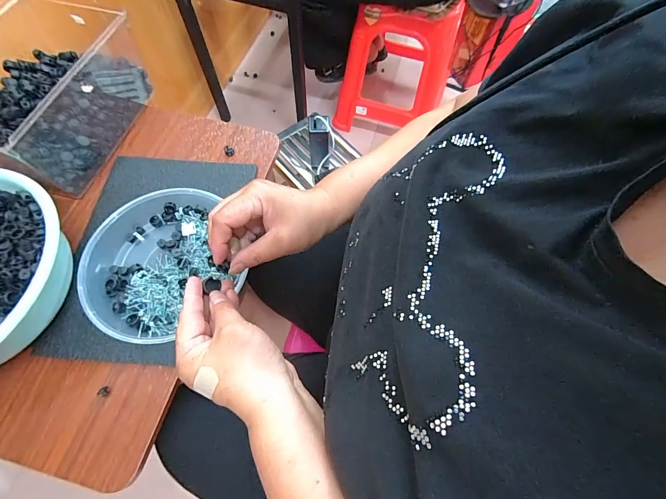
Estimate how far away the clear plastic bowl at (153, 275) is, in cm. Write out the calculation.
Edges: (76, 272), (247, 272)
Actual size ≈ 25.2 cm
Apparent size = 247 − 76 = 171 px
Focal length ≈ 320 px
Distance from the camera = focal length × actual size ÷ apparent size = 320 × 25.2 ÷ 171 = 47.2 cm
